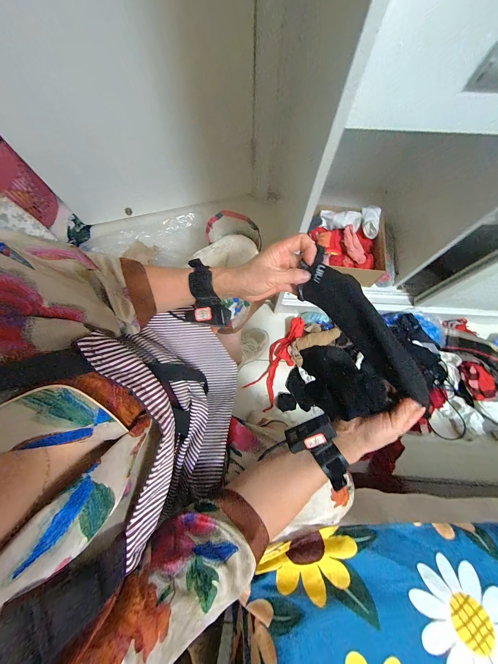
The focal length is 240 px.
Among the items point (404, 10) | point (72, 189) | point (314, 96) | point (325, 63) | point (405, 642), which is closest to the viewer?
point (404, 10)

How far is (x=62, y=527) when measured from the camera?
6.99 inches

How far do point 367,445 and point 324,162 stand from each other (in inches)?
16.65

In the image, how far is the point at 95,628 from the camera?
0.563ft

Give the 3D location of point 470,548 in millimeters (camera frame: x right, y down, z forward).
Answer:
(345, 339, 369)

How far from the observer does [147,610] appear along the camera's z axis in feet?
0.669

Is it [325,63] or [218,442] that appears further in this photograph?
[325,63]

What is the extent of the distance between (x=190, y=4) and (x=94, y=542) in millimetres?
1058

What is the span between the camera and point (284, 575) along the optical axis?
34.9 centimetres

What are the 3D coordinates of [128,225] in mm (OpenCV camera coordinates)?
(-546, -482, 1068)

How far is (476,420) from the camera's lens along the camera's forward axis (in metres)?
0.828

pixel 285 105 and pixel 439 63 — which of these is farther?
pixel 285 105

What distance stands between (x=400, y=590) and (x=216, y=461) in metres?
0.308

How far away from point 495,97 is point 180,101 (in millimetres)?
928

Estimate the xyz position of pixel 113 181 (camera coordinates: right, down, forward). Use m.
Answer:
(-0.614, -0.683, 1.074)

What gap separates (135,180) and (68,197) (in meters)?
0.305

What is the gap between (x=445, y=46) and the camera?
0.301 m

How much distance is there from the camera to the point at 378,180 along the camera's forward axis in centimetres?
100.5

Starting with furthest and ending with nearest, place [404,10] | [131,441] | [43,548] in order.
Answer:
[404,10]
[131,441]
[43,548]

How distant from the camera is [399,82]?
1.095 feet

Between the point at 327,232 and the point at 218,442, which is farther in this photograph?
the point at 327,232

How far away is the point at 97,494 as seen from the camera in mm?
198

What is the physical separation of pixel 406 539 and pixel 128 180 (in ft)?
4.850
